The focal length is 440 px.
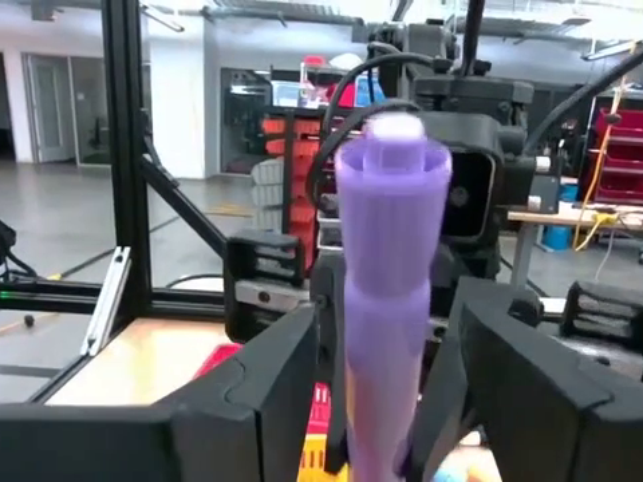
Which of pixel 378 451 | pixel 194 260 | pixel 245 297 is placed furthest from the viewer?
pixel 194 260

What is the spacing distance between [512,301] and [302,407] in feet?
0.317

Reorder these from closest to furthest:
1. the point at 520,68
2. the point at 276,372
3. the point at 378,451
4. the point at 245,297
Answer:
the point at 276,372
the point at 378,451
the point at 245,297
the point at 520,68

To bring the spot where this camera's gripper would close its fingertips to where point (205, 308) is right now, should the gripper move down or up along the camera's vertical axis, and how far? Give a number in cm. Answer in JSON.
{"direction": "down", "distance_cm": 8.1}

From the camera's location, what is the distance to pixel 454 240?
0.617 feet

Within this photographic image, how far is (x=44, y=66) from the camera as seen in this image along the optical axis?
5.065 m

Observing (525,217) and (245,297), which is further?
(525,217)

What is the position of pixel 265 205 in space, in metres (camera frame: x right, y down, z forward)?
(-0.358, -0.231, 2.865)

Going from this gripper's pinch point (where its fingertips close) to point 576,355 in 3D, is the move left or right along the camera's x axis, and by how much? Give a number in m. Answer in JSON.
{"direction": "right", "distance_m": 0.027}

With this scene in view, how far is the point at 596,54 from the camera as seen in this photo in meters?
4.603

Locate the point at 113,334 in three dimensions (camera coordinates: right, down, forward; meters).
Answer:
(-0.279, 0.125, 0.595)

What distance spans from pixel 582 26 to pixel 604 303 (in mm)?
5740

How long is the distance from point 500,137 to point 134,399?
44.5cm

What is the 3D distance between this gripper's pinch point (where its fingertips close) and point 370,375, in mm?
22

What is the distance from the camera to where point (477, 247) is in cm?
18.6

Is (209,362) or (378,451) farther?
(209,362)

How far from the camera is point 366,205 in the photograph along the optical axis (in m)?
0.069

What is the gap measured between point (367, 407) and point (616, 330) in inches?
4.87

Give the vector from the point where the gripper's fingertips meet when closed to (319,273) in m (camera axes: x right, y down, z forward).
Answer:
(-0.017, -0.006, 0.067)

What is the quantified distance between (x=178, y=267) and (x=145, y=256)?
2.698m

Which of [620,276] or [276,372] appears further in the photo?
[620,276]

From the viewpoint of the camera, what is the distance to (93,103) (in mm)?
5176

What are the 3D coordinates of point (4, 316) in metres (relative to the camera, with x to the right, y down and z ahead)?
(-1.716, 0.412, 2.429)

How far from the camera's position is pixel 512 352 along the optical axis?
3.01 inches

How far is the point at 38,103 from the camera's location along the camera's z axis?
16.865 feet

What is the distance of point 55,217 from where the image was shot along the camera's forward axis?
165.51 inches

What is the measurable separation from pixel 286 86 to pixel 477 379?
3.050 m
